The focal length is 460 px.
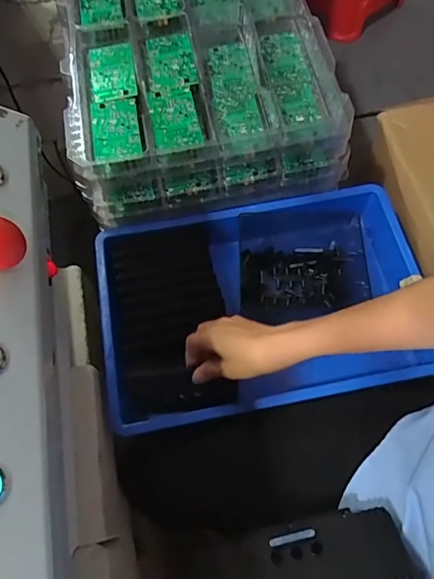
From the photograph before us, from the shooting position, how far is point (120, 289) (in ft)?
2.104

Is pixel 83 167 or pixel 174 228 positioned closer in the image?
pixel 83 167

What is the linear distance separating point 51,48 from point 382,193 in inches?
28.02

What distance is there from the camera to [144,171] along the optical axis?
594mm

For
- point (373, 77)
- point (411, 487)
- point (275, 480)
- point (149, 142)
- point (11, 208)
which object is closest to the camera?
point (11, 208)

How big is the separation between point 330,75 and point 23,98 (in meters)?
0.757

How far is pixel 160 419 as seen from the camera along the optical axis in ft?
1.871

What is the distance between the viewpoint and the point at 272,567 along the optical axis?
412 millimetres

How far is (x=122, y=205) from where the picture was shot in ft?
2.106

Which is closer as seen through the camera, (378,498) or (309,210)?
(378,498)

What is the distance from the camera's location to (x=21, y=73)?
0.996 meters

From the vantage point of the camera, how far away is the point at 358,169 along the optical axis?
52.42 inches

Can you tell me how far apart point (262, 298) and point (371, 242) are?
0.699 ft

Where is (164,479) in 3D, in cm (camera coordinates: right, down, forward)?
(-7.3, 26.2, 64.7)

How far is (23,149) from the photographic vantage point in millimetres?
312

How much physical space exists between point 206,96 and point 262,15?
19.7 centimetres

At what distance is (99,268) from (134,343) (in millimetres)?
125

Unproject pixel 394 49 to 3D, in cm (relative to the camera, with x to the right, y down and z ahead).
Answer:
(59.1, -80.3, 151.8)

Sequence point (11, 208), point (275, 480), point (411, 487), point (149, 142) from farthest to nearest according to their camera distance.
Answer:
point (275, 480) → point (149, 142) → point (411, 487) → point (11, 208)

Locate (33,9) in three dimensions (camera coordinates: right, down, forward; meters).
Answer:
(-0.343, -0.524, 0.844)

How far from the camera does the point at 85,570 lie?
478 millimetres

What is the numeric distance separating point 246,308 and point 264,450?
0.210 meters

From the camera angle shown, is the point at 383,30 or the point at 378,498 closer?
the point at 378,498
